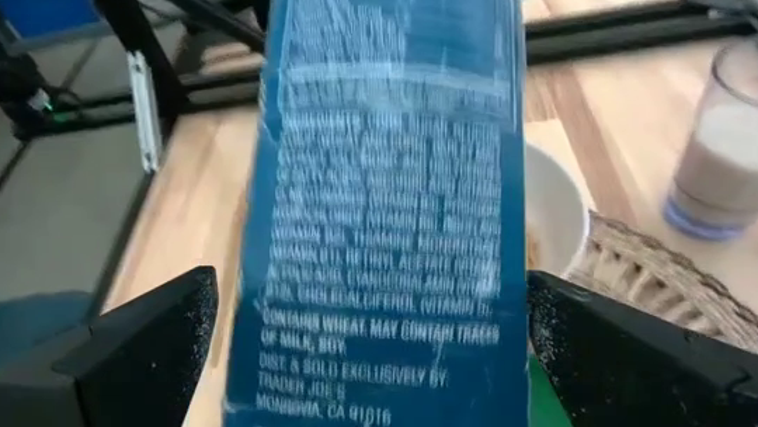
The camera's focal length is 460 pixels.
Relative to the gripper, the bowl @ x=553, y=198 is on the right.
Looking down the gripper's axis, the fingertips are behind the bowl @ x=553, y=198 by 0.238 m.
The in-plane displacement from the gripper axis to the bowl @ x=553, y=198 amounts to 0.163 m right and 0.060 m down.
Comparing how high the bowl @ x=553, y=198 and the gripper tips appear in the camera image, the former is higher.
